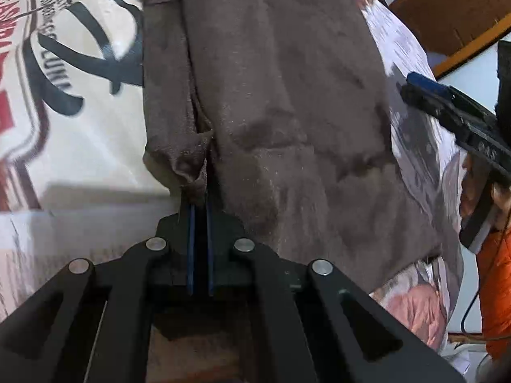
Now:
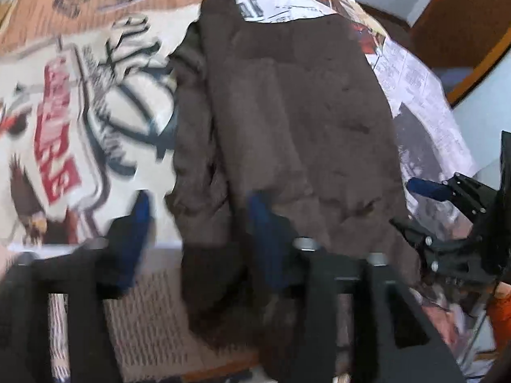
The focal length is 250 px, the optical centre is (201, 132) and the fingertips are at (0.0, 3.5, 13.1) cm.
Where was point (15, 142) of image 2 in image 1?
out of view
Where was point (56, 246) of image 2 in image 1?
out of view
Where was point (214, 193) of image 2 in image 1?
[189, 131]
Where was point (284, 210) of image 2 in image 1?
[275, 156]
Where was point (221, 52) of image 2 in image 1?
out of view
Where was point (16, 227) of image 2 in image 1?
out of view
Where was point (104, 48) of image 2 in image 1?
out of view
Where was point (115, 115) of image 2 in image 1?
[62, 40]
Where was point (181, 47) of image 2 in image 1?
out of view
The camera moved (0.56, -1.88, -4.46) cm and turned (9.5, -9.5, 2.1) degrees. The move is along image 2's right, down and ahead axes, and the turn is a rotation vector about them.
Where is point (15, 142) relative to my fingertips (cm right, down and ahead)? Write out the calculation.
Match in image 1: out of view, so can't triangulate
Depth ≈ 18.8 cm
Right of the camera ≈ -17.6 cm
Down from the camera ≈ 0.9 cm
Offset = (right, down, depth) − fingertips = (-17.6, 0.9, 18.8) − (0.0, 3.5, 13.1) = (-17.6, -2.6, 5.7) cm
Between the fingers? no
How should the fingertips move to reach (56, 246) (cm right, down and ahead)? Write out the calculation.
Match in image 1: out of view, so can't triangulate
Depth ≈ 14.9 cm
Right of the camera ≈ -10.9 cm
Down from the camera ≈ 8.5 cm
Offset = (right, down, depth) − fingertips = (-10.9, 8.5, 14.9) − (0.0, 3.5, 13.1) = (-10.9, 5.0, 1.8) cm
Between the fingers? no
